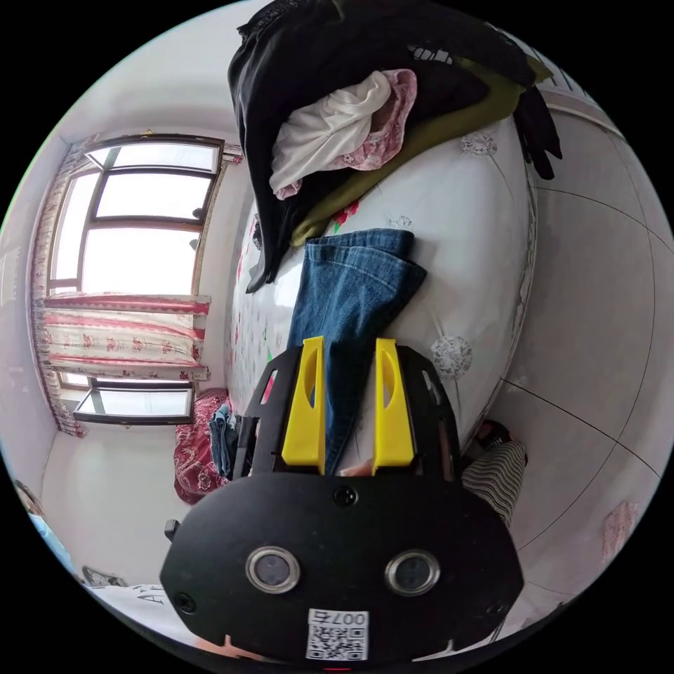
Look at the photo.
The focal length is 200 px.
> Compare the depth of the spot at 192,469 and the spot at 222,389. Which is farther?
The spot at 222,389.
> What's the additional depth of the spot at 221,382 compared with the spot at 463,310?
186.0 centimeters.
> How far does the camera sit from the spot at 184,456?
124.9 centimeters.
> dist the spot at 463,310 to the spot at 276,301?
42.6 centimeters.
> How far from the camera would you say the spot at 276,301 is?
46.9 centimeters.
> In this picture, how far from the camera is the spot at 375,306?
16.2 centimeters.
